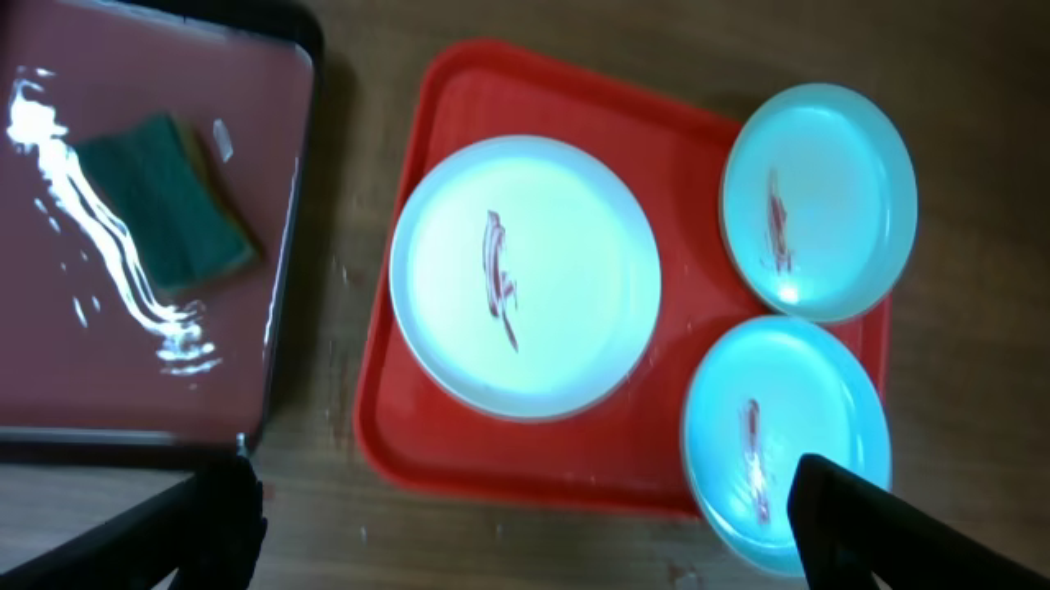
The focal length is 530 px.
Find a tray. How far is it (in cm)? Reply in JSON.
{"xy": [596, 459], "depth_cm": 36.8}
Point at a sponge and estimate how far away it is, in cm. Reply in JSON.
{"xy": [143, 166], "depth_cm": 28.8}
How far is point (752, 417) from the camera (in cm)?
39.8
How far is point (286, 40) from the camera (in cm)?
32.9
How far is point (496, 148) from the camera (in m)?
0.355
